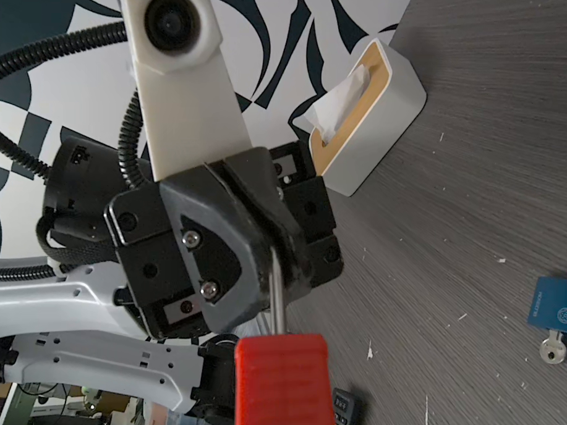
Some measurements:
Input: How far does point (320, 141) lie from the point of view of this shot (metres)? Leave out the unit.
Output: 0.647
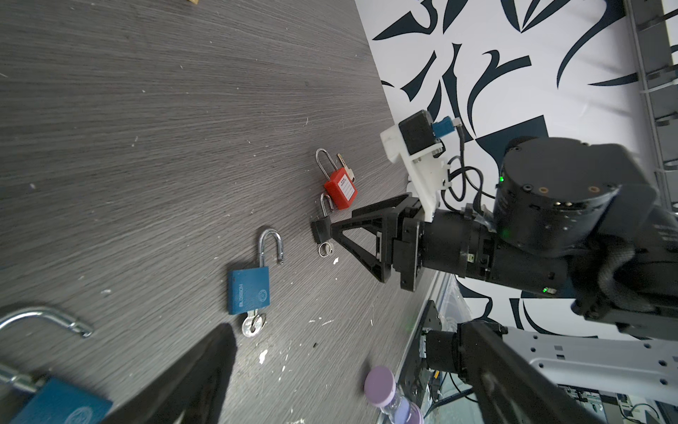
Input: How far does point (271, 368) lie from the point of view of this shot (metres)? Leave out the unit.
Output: 0.228
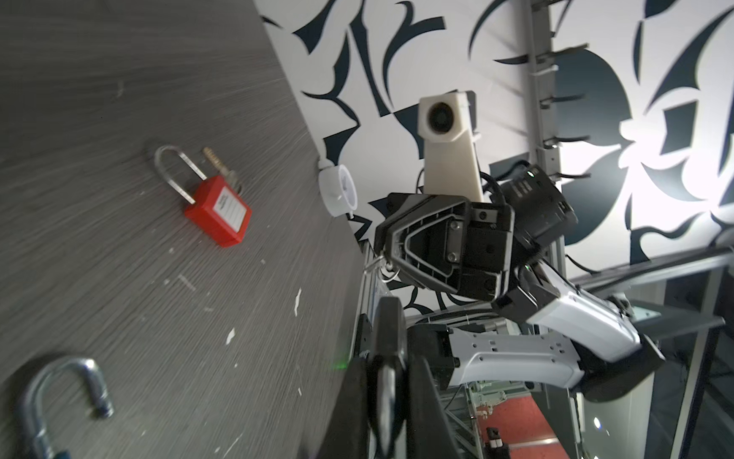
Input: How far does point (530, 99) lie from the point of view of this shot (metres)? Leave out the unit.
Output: 0.531
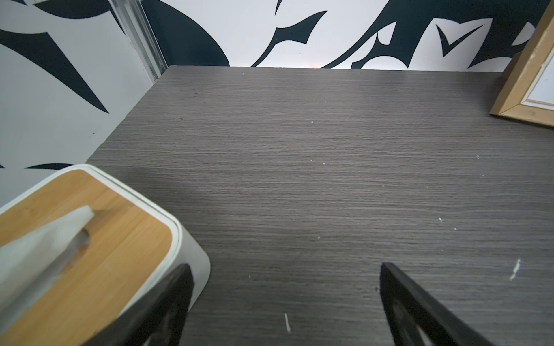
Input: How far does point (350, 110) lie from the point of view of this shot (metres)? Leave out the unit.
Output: 0.296
